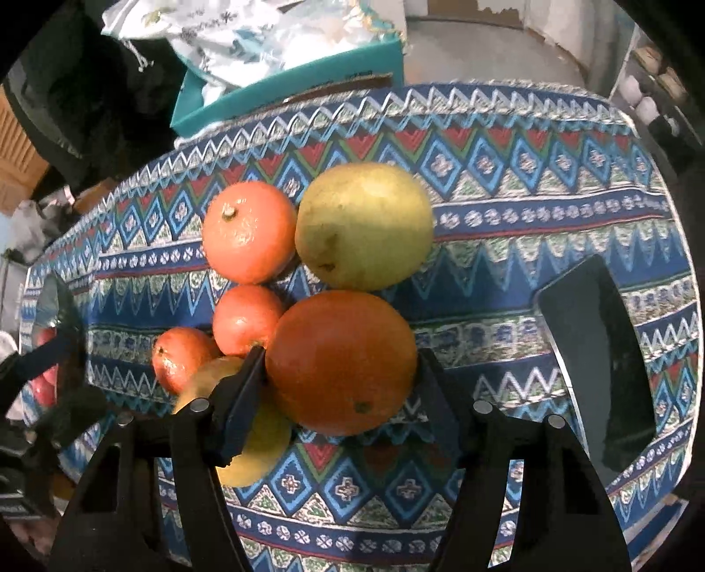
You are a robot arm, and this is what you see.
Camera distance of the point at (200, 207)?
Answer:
around 20.5 centimeters
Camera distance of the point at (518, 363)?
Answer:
around 13.2 centimeters
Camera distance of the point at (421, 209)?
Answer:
around 12.3 centimeters
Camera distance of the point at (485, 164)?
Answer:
around 16.1 centimeters
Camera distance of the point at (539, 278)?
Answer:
around 14.2 centimeters
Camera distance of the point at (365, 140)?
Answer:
around 17.5 centimeters
